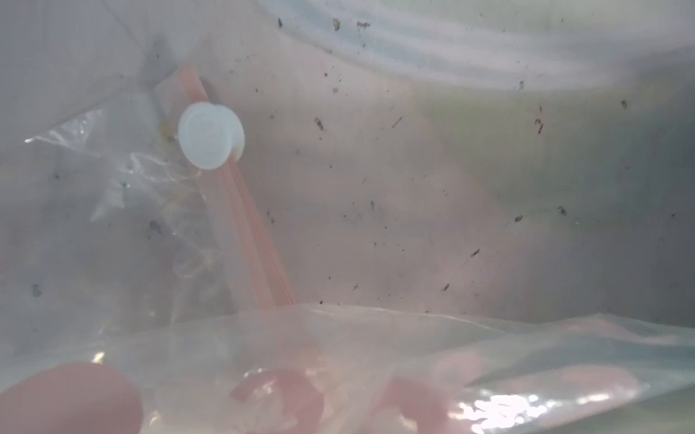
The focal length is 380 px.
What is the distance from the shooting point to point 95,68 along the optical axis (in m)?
0.11

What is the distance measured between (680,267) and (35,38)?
0.25m

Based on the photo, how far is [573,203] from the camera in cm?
15.6

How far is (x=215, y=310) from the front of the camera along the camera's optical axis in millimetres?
117

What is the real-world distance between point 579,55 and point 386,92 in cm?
7.9

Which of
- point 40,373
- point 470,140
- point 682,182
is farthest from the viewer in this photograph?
point 682,182

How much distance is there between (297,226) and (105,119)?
0.201ft

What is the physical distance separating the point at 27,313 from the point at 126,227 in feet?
0.12

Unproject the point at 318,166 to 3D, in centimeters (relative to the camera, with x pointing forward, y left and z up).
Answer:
(12.7, 1.0, 1.4)

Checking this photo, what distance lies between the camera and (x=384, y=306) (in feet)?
0.44

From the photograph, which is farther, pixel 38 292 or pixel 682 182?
pixel 682 182

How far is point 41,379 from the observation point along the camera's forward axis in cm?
10.2

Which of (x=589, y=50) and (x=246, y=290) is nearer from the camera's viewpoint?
(x=246, y=290)

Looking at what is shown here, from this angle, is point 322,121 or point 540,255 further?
point 540,255

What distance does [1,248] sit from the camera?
10.1 cm

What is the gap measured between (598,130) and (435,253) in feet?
0.27

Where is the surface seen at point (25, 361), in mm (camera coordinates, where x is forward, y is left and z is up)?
(102, 95, -39)

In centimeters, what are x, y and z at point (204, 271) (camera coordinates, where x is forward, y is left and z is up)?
(11.6, 4.5, -1.7)

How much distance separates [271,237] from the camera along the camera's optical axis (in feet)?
0.40

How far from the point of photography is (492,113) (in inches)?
5.71

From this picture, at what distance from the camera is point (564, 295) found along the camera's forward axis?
6.15 inches

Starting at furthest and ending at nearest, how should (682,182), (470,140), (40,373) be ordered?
(682,182) → (470,140) → (40,373)
